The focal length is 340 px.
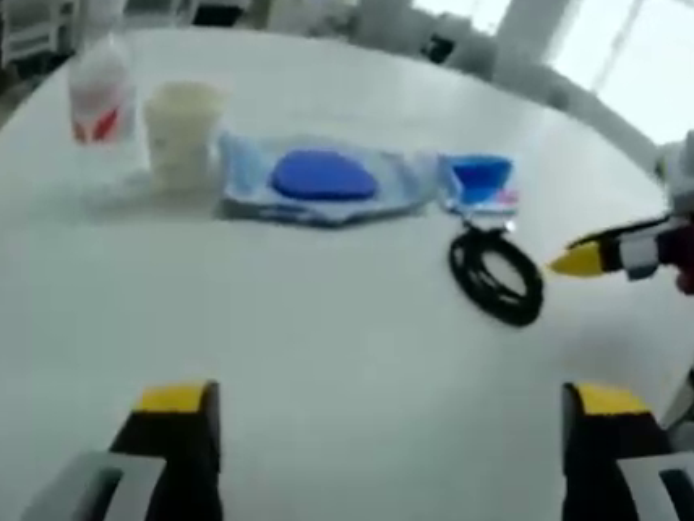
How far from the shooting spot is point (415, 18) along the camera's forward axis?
2277mm

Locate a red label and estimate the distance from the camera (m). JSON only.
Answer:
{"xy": [101, 127], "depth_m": 0.194}

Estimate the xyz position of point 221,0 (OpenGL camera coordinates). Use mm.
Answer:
(-982, 1845, -1853)

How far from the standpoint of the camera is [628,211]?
63.4cm

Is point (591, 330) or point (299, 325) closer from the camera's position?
point (299, 325)

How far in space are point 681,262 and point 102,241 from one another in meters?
0.47

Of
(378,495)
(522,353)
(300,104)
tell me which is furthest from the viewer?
(300,104)

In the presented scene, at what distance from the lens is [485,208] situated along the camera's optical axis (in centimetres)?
39.4

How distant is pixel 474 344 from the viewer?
24.9cm

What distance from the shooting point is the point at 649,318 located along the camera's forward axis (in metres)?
0.34

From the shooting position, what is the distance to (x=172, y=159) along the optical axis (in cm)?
25.1

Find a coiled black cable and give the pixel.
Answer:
(496, 273)

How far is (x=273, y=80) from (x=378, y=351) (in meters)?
0.51

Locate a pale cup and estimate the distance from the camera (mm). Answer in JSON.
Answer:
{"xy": [180, 132], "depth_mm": 233}

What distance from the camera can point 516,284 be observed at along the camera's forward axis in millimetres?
312

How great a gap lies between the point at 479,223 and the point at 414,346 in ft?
0.67

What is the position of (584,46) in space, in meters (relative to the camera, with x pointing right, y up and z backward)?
(1.813, 1.685, -1.822)

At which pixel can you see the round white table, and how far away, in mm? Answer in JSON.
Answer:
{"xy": [341, 351], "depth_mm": 219}

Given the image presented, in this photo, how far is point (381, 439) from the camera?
182 millimetres

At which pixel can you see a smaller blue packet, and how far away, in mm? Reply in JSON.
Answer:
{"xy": [484, 182], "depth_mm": 407}

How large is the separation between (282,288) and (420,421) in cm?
13.0

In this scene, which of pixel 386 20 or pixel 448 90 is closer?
pixel 448 90
